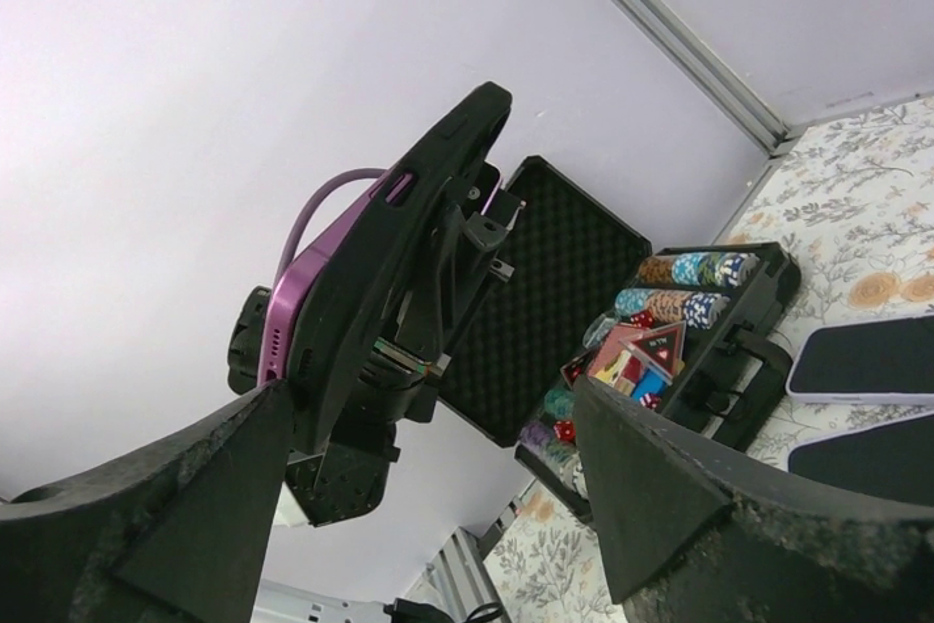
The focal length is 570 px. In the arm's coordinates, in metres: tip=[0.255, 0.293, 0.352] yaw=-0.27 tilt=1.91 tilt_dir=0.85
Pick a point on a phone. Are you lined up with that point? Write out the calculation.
Phone: at (893, 361)
Spot straight below the gripper: (431, 390)
Error right in the picture ≈ 0.139 m
Error up in the picture ≈ 0.254 m
Picture right, in the arm's axes = (cos(yaw), sin(yaw)) = (cos(-0.27), sin(-0.27)) = (0.964, -0.267)
Picture up, in the arm's axes = (-sin(yaw), cos(yaw)) = (0.267, 0.964)
Move = error right · picture right + error up · picture up = 0.139 · (0.964, -0.267) + 0.254 · (0.267, 0.964) = (0.202, 0.208) m
Goal = tip + move = (0.255, 0.293) + (0.202, 0.208) = (0.457, 0.501) m
Distance to move = √(0.202² + 0.208²) = 0.290 m
Lined up (within 0.02 m)? 0.290 ≥ 0.02, so no
